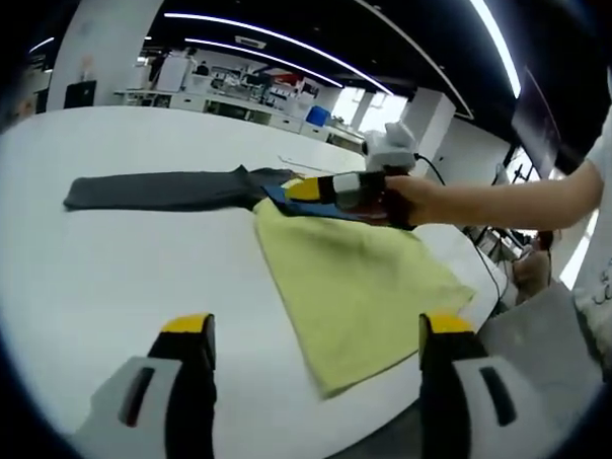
A straight line from the garment at (356, 282) to the surface at (444, 120) would be 5.27 m long.
The camera is separated from the garment at (356, 282) by 0.25 m.
Relative to the camera, the surface at (474, 155) sits at a depth of 3.75 m.
Ranking the surface at (326, 126) and the surface at (408, 206) by depth, the farther comes out as the surface at (326, 126).
The segment joining the surface at (474, 155) and the surface at (326, 126) has a length of 3.86 m.
Seen from the camera, the surface at (444, 120) lies at a depth of 3.66 m.
The range from the camera to the surface at (419, 297) is 0.27 m.
Comparing the surface at (304, 202) and the surface at (462, 106), the smaller distance from the camera belongs to the surface at (304, 202).
